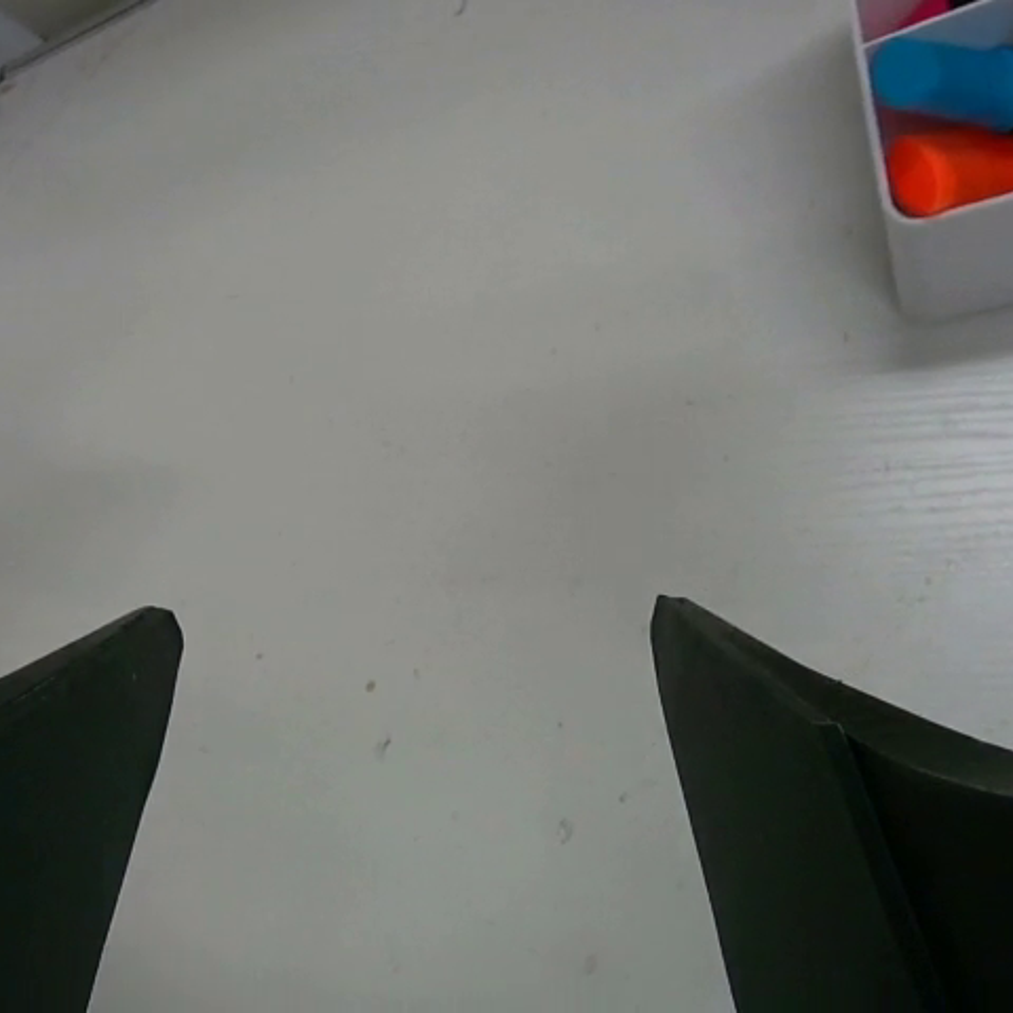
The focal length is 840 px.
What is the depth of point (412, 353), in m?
0.41
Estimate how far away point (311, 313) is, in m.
0.46
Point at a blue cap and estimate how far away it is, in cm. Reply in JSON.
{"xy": [952, 81], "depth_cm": 22.0}
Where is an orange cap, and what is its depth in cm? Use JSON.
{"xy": [952, 165], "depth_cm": 22.8}
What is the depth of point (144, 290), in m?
0.54
